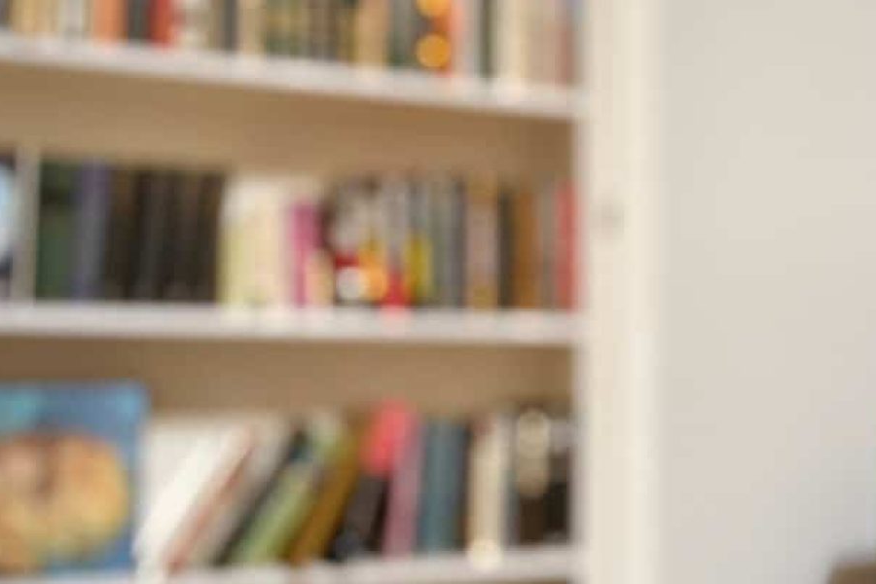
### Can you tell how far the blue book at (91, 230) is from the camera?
It's about 9.5 feet away.

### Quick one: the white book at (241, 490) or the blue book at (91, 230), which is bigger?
The white book comes out bigger.

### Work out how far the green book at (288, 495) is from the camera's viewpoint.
Looks like 9.8 feet.

